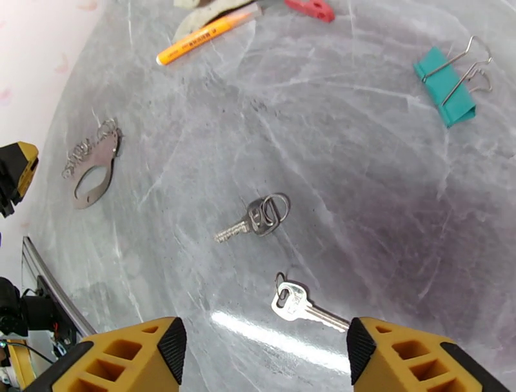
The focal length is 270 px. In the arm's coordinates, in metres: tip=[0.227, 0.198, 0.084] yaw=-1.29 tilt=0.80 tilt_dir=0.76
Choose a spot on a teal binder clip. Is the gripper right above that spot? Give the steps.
Teal binder clip: pixel (451, 87)
Spot straight below the gripper: (322, 300)
Gap right in the image: about 0.101 m
Gap up in the image: about 0.125 m
Image right, in the arm's axes = (cos(yaw), sin(yaw)) = (cos(-1.29), sin(-1.29)) = (0.277, -0.961)
Image up, in the arm's axes = (-sin(yaw), cos(yaw)) = (0.961, 0.277)
Move = gap right * image right + gap up * image up = 0.101 * (0.277, -0.961) + 0.125 * (0.961, 0.277) = (0.148, -0.062) m
New position = tip + move = (0.227, 0.198) + (0.148, -0.062) = (0.375, 0.136) m
Length of the move = sqrt(0.148^2 + (-0.062)^2) = 0.160 m
Lined up (within 0.02 m)? 0.160 >= 0.02, so no
